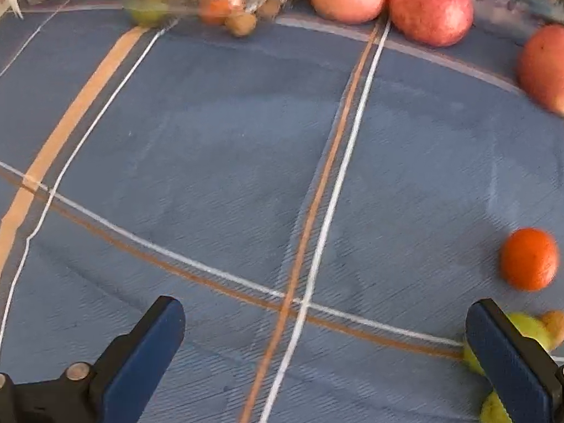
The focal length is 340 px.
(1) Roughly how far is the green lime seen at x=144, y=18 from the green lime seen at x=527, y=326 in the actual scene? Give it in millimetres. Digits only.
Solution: 384
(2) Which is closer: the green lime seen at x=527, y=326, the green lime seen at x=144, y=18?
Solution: green lime seen at x=527, y=326
